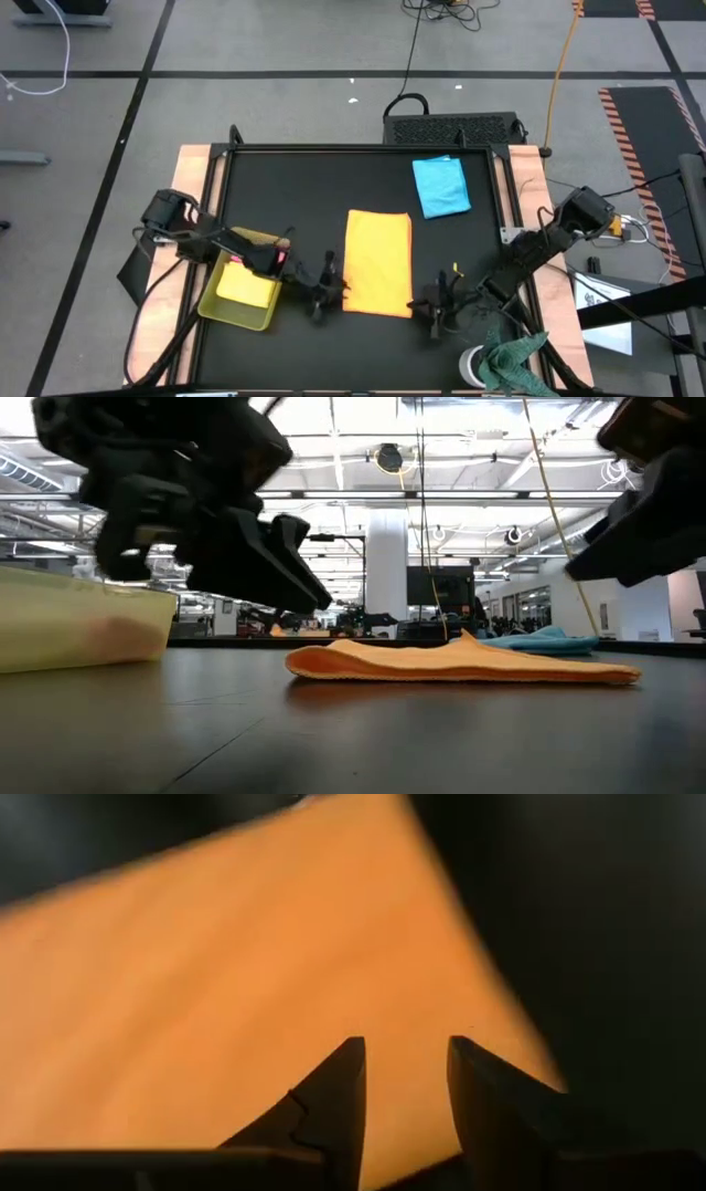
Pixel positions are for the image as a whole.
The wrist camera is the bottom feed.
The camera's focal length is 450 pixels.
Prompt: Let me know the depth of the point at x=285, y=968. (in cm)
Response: Close to 18.7 centimeters.

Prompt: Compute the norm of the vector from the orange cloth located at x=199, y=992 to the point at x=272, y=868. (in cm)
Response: Approximately 7.3 centimeters.

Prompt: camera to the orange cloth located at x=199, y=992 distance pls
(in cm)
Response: Roughly 19.1 centimeters.

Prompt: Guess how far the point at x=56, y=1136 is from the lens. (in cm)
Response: 16.8 centimeters from the camera.

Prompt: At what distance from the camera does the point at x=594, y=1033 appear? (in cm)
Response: Somewhere near 14.5 centimeters.

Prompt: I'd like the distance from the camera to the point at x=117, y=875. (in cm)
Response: 24.5 centimeters or so.

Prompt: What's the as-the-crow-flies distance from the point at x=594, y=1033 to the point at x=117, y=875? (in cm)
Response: Roughly 24.4 centimeters in a straight line.

